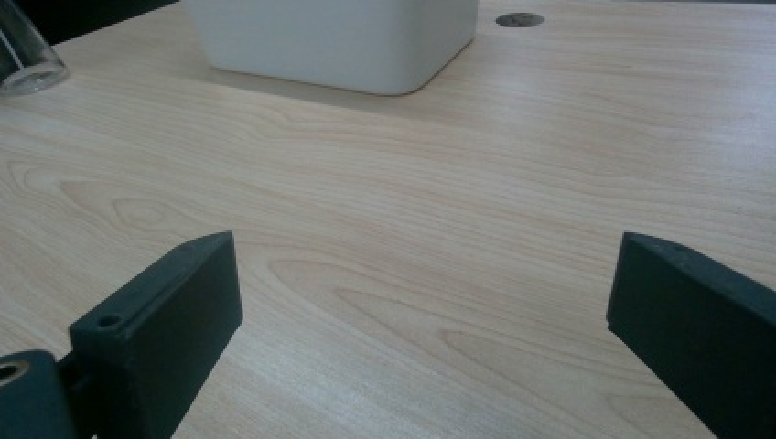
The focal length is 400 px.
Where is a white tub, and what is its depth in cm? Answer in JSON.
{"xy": [372, 46], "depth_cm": 28.5}
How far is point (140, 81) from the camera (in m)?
0.39
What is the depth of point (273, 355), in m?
0.15
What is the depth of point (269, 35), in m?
0.33
